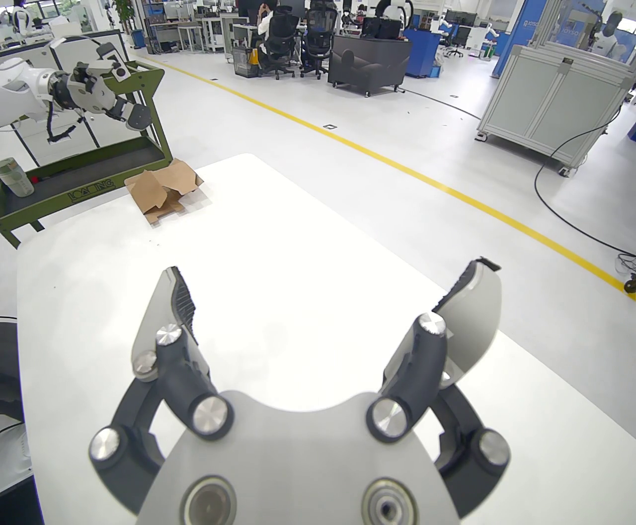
Query: Do you think the far-off carton at (164, 191) or the dark green cart at (99, 163) is closer to the camera? Tell me briefly.
Result: Should be the far-off carton.
Query: Do you think the surface at (154, 169) or the surface at (85, 260) is closer to the camera? Tell me briefly.
Result: Should be the surface at (85, 260).
Query: Do you think the surface at (426, 112) or the surface at (362, 270) is closer to the camera? Tell me briefly.
Result: Should be the surface at (362, 270).
Query: Do you think the surface at (532, 165) or the surface at (199, 64) is closer to the camera? Tell me briefly.
Result: Should be the surface at (532, 165).
Query: How far into the scene is the surface at (528, 479), counting from the camera? Tell me briefly.
Result: About 9.4 in from the camera.
